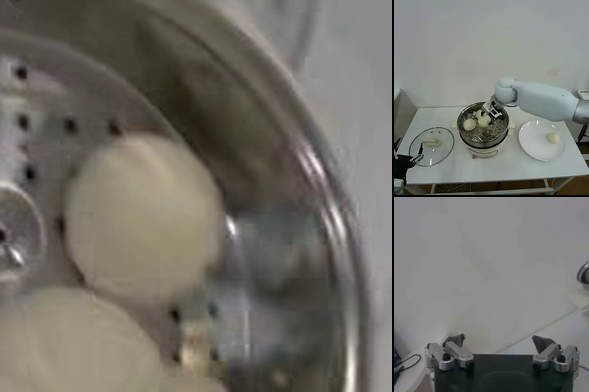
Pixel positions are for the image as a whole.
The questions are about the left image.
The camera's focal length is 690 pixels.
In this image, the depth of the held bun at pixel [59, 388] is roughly 0.219 m.
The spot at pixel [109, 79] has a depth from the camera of 0.335 m.
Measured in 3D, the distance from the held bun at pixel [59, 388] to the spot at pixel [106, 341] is 0.023 m.
